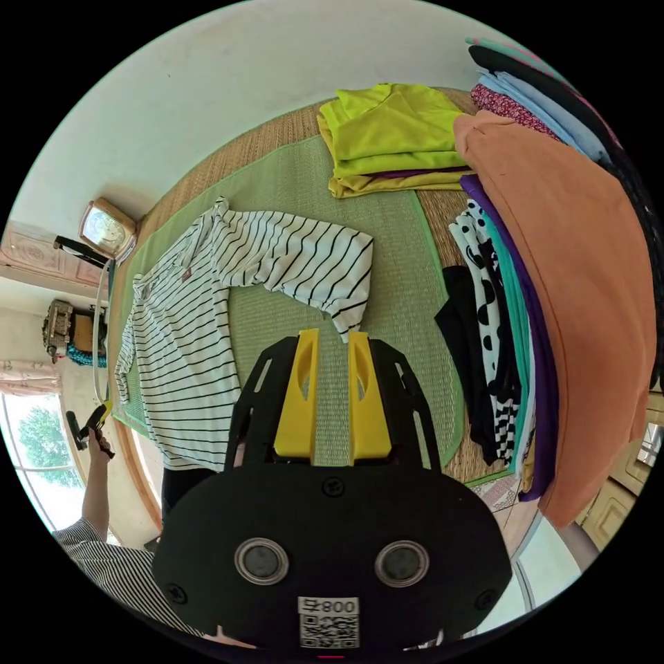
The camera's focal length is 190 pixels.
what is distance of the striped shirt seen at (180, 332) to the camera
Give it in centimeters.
39.7 cm
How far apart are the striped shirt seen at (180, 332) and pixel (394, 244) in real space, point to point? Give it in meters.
0.511 m
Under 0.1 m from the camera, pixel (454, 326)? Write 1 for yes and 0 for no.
0
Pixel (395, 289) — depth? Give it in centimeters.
26.4 cm
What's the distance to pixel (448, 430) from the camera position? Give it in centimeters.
22.5 cm
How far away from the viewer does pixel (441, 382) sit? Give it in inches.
9.3 in
